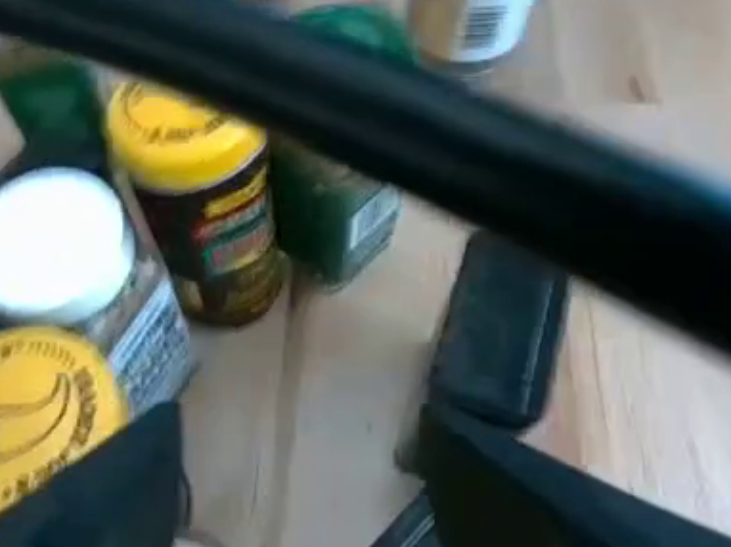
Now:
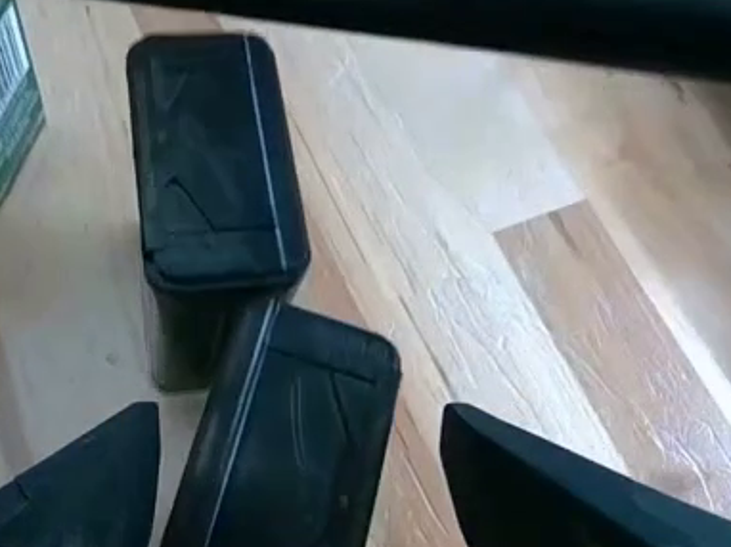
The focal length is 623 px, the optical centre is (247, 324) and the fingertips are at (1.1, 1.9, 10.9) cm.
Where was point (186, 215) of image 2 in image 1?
[468, 353]
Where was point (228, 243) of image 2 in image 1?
[489, 382]
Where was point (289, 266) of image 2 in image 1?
[528, 415]
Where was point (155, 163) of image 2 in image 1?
[461, 314]
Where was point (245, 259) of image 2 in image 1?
[497, 397]
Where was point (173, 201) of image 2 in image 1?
[463, 342]
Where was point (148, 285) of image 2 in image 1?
[423, 387]
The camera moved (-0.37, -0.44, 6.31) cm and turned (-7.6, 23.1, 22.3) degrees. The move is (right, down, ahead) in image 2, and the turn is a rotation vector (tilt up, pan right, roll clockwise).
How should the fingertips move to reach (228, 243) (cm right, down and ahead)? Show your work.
Same point in image 1: (489, 382)
Lens distortion: small
Without the rotation = (489, 382) rotated by (7.6, -23.1, -22.3) degrees = (221, 256)
Shift in y = 256 − 243 = 13 px
Pixels from centre = 256 − 324 = -68 px
Depth = (focal length × move down − pixels from centre × move ahead) / shift = (623 × (-0.44) − (-68) × 6.31) / 13 = (-274.12 − (-429.08)) / 13 = 154.96 / 13 = 11.9 cm
Right of the camera = (x − centre x) × depth / focal length = (228 − 247) × 11.9 / 623 = -0.4 cm
Down from the camera = (y − centre y) × depth / focal length = (243 − 324) × 11.9 / 623 = -1.5 cm
From the fingertips = (right, down, depth) − fingertips = (-0.4, -1.5, 11.9) − (1.1, 1.9, 10.9) = (-1.5, -3.4, 1.0) cm
If I closed now, would that point be between the fingertips? no
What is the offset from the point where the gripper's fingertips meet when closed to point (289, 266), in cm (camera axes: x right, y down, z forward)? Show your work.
Same point in image 1: (528, 415)
Lens distortion: small
Without the rotation = (528, 415) rotated by (7.6, -23.1, -22.3) degrees = (262, 272)
Shift in x = 262 − 289 = -27 px
Pixels from centre = 262 − 247 = 15 px
Depth = (focal length × move right − pixels from centre × move ahead) / shift = (623 × (-0.37) − 15 × 6.31) / (-27) = (-230.51 − 94.65) / (-27) = -325.16 / (-27) = 12.0 cm
Right of the camera = (x − centre x) × depth / focal length = (289 − 247) × 12.0 / 623 = 0.8 cm
Down from the camera = (y − centre y) × depth / focal length = (266 − 324) × 12.0 / 623 = -1.1 cm
From the fingertips = (right, down, depth) − fingertips = (0.8, -1.1, 12.0) − (1.1, 1.9, 10.9) = (-0.3, -3.0, 1.1) cm
If I closed now, would that point be between the fingertips? no
